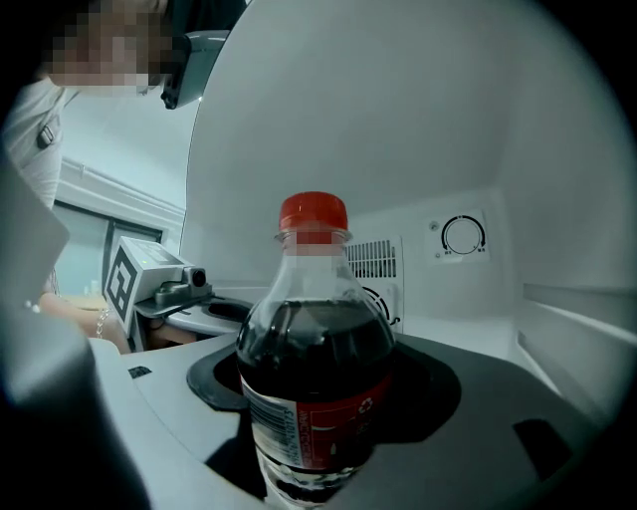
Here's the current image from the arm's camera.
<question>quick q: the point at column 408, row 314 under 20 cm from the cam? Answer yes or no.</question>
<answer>yes</answer>
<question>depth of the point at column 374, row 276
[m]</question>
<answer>0.17 m</answer>
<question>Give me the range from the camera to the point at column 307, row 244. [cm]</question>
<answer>9 cm</answer>
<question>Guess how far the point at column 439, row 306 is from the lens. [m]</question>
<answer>0.12 m</answer>
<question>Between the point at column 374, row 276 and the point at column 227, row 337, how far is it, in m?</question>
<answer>0.16 m</answer>
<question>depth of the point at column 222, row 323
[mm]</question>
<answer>97 mm</answer>
